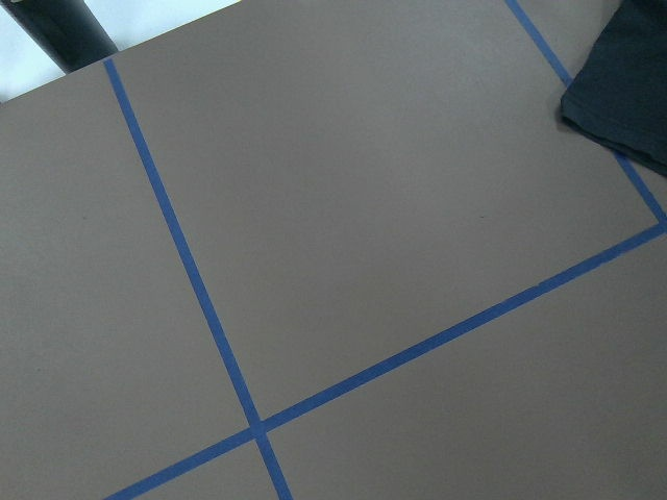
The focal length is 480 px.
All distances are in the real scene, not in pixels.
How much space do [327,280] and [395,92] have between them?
0.200 m

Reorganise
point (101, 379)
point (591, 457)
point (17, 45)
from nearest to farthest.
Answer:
point (591, 457) → point (101, 379) → point (17, 45)

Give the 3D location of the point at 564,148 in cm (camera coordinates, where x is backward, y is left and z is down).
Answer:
(-45.7, -21.7, -9.9)

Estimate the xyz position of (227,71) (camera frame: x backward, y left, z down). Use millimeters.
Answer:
(-492, 108, -184)

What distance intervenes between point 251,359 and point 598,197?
34.6cm

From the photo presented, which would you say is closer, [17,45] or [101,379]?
[101,379]

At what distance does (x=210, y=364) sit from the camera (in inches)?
16.59

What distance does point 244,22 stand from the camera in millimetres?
506

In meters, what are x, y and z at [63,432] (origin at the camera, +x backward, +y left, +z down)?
(-0.412, 0.231, 0.154)

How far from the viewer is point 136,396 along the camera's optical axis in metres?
0.417

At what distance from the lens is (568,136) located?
46.0cm

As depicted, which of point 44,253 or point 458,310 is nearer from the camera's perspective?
point 458,310

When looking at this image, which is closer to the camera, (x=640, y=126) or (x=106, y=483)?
(x=106, y=483)

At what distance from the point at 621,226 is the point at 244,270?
1.126 ft

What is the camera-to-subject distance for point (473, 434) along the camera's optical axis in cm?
39.9

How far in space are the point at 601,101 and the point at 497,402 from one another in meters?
0.302

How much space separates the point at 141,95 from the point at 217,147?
0.330 ft

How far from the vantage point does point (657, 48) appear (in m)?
0.477

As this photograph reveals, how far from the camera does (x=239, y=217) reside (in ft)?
1.488

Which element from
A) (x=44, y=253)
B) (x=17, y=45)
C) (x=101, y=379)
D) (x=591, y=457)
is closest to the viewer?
(x=591, y=457)

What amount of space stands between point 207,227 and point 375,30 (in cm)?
26.3

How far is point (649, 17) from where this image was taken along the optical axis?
0.484 metres

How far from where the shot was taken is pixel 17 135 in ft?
1.590
